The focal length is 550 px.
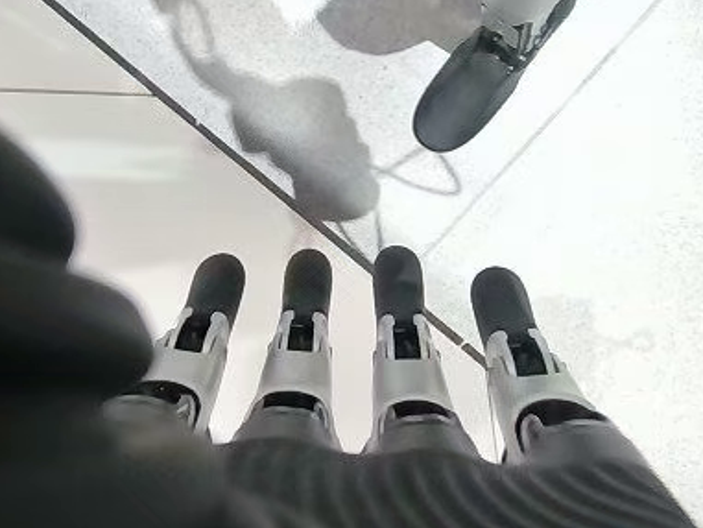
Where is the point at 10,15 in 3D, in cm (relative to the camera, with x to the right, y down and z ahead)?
(-28.0, -20.4, 43.8)

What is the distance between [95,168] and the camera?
349 millimetres

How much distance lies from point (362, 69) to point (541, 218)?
23.9 cm

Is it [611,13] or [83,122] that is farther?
[611,13]

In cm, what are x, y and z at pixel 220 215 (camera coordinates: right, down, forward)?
(-10.0, -3.7, 41.6)

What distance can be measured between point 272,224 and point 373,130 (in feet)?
0.549

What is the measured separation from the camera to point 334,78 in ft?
1.831

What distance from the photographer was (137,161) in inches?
15.49

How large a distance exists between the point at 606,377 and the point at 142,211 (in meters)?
0.525

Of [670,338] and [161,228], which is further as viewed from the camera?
[670,338]

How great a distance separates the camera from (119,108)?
44.1 cm

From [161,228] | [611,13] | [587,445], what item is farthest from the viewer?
[611,13]

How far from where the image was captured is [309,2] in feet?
1.791

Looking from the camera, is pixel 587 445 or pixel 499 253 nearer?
pixel 587 445

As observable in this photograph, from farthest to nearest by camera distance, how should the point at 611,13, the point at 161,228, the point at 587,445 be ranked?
the point at 611,13
the point at 161,228
the point at 587,445

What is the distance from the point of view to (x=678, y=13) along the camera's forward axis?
534mm

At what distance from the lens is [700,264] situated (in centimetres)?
59.1

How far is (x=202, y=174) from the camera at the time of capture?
0.453 m

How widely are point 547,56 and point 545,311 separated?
0.261m

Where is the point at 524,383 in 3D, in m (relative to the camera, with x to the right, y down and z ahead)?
(0.030, 0.021, 0.098)

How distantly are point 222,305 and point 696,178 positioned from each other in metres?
0.581

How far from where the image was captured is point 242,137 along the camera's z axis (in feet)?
1.892

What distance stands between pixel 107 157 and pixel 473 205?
364 mm
